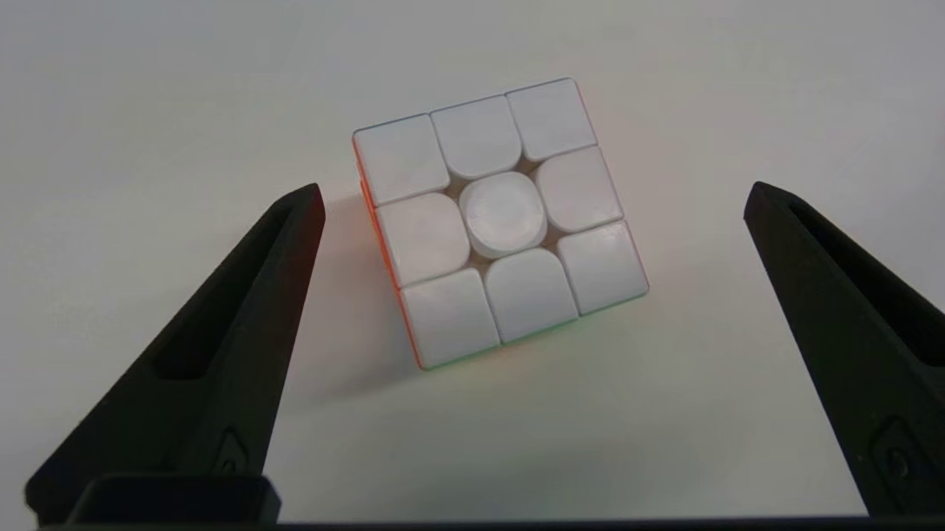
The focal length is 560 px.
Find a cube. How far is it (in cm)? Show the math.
Pixel: (493, 204)
Endpoints: (461, 104), (536, 333)
Span in pixels = sqrt((536 - 461)**2 + (333 - 104)**2) = 241 px
Actual span ~ 5.5 cm
Depth = focal length * actual span / span in pixels = 560 * 5.5 / 241 = 12.8 cm
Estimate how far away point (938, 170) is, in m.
0.22
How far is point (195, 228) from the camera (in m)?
0.17
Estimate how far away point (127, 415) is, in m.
0.07
